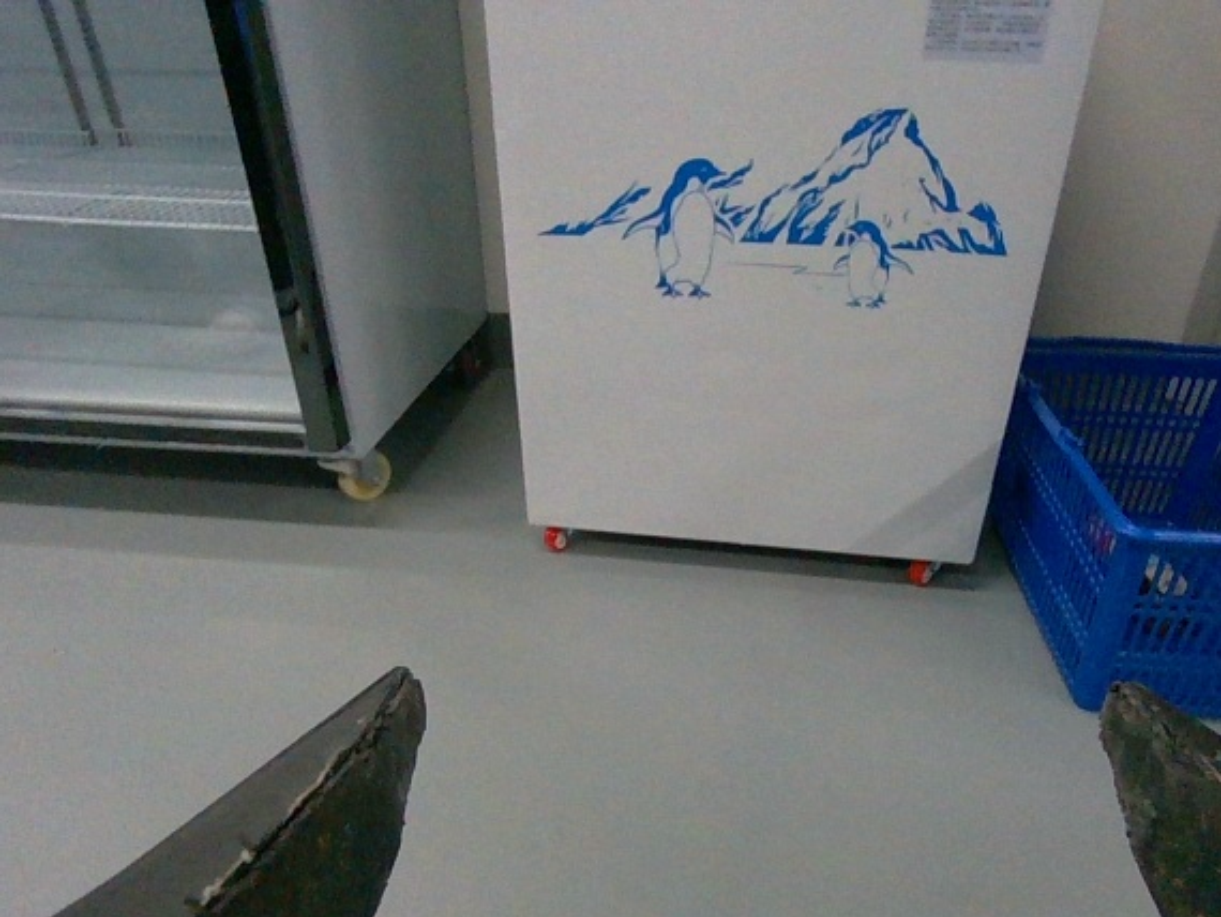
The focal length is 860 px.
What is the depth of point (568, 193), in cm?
77.3
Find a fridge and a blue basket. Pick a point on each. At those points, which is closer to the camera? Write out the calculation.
Fridge: at (778, 208), depth: about 75.5 cm
Blue basket: at (1183, 498), depth: about 104.6 cm
Depths: 75.5 < 104.6
Closer: fridge
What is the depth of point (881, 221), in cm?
74.8
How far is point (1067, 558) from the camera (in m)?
0.83
